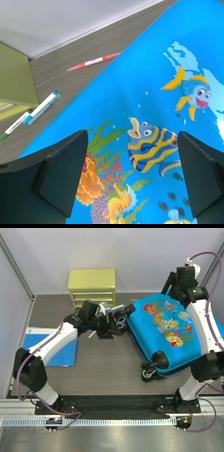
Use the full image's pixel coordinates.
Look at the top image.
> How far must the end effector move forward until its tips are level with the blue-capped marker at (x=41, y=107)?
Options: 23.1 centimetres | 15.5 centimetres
23.1 centimetres
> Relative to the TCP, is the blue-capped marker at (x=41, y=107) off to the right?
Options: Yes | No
No
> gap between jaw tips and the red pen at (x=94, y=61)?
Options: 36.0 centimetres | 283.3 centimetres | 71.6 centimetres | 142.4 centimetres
36.0 centimetres
